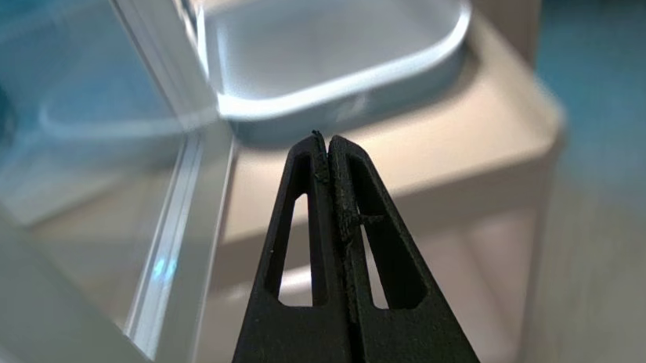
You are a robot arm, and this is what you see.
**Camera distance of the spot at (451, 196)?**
The spot at (451, 196) sits about 55.3cm away.

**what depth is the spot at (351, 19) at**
It's roughly 78.7cm from the lens.

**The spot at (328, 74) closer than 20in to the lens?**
No

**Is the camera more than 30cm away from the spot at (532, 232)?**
Yes

